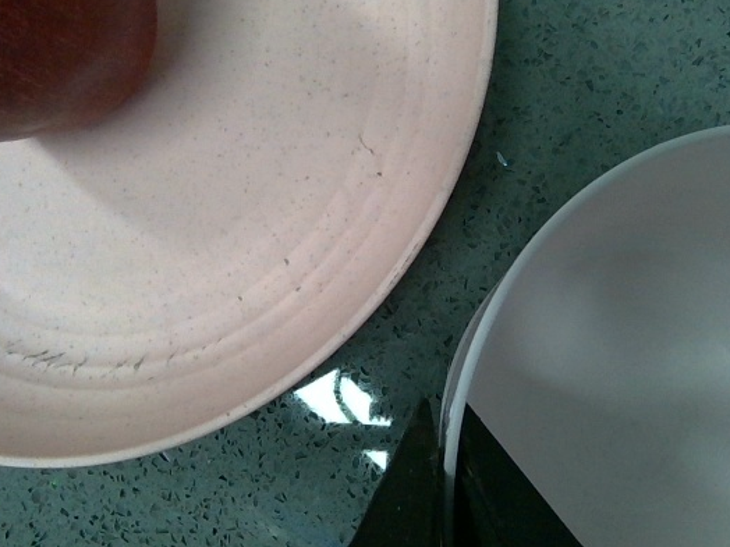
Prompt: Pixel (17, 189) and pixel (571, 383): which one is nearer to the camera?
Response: pixel (571, 383)

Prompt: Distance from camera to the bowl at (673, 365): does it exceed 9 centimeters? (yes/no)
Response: yes

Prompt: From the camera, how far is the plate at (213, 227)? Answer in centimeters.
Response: 16.1 centimeters

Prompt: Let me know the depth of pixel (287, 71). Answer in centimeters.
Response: 16.2 centimeters

